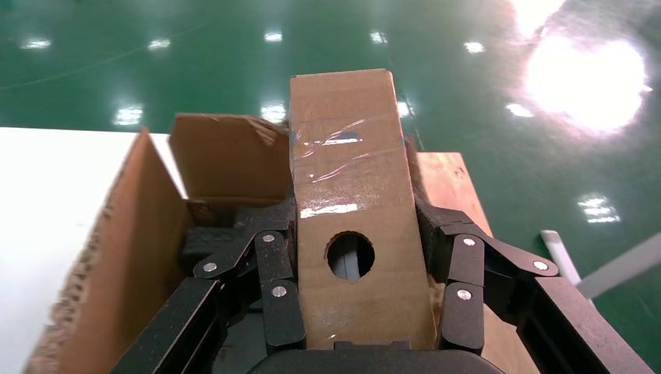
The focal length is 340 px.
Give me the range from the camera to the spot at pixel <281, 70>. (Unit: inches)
approximately 71.3 inches
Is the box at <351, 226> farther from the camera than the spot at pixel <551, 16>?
no
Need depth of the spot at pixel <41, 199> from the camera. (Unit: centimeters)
approximately 52.1 centimeters
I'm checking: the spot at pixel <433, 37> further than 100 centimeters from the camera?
yes
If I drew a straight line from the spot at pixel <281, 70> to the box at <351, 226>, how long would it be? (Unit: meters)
approximately 1.822 meters
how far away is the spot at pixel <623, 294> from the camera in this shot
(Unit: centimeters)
approximately 136.6 centimeters
